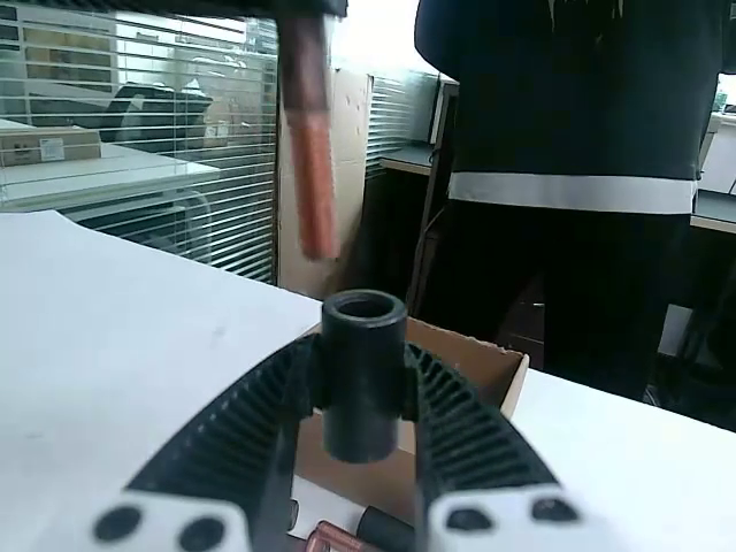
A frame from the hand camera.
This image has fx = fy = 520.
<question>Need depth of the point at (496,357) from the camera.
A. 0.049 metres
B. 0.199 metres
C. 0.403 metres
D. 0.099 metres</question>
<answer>C</answer>
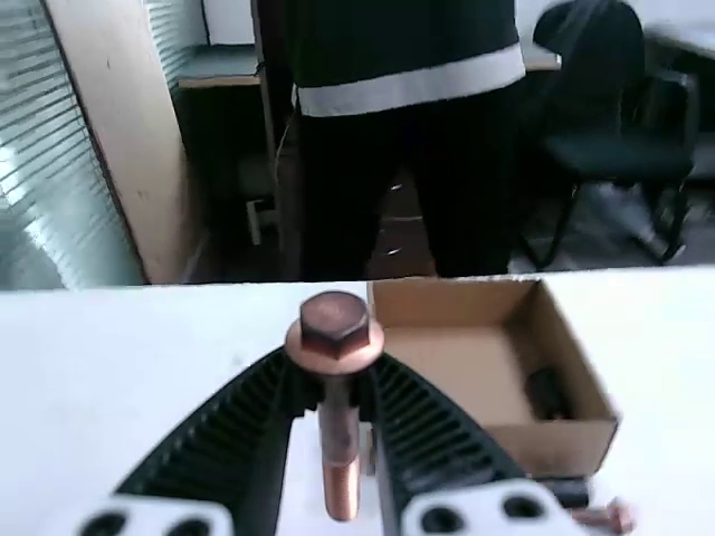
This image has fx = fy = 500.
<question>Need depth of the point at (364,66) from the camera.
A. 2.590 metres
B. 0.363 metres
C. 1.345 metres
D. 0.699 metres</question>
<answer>D</answer>
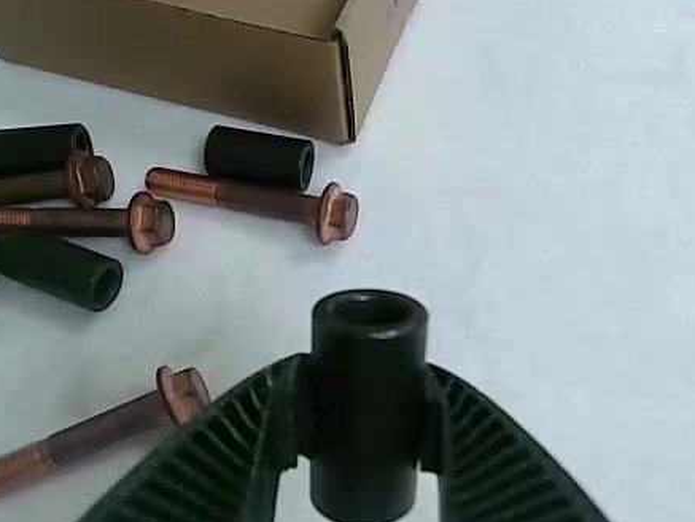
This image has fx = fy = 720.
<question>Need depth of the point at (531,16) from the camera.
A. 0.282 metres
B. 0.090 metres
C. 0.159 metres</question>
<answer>A</answer>
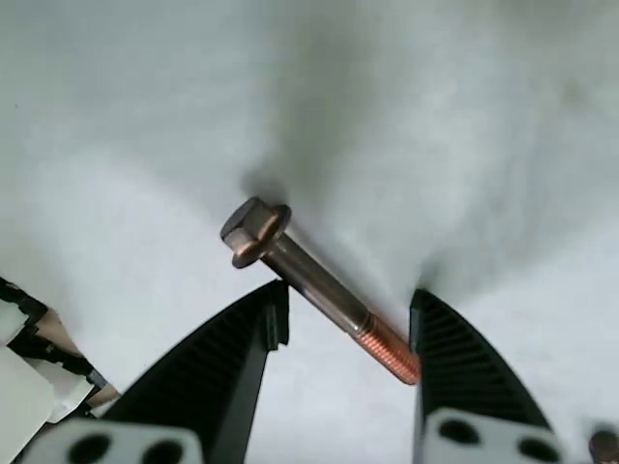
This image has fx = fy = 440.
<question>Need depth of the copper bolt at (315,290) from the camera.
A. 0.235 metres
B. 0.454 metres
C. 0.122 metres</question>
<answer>C</answer>
